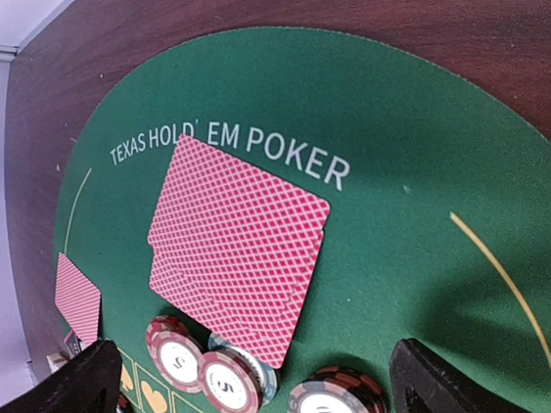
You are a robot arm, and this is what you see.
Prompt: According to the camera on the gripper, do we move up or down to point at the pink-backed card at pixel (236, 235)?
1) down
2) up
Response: 2) up

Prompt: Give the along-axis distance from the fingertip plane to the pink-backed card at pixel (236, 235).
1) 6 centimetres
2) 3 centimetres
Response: 1) 6 centimetres

